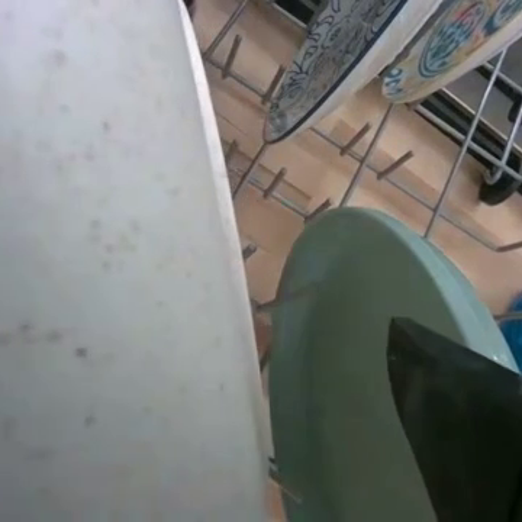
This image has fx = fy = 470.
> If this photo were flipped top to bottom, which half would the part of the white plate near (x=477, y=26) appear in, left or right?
Right.
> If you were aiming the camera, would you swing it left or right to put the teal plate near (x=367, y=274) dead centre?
Right.
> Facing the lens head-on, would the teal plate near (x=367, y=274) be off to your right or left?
Left.
